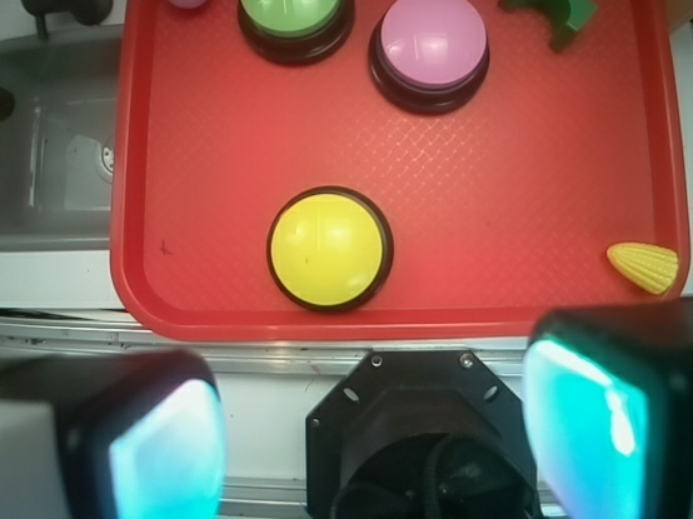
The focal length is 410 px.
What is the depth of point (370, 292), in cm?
27.7
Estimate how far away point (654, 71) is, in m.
0.303
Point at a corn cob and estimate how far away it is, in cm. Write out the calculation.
Location: (643, 268)
Edge pixels: (606, 253), (676, 276)
Size in the image = √((676 - 606)² + (276 - 253)²) = 74 px
True size ≈ 4.9 cm
Depth = focal length × true size / size in the image = 410 × 4.9 / 74 = 27.1 cm
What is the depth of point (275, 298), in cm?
29.9
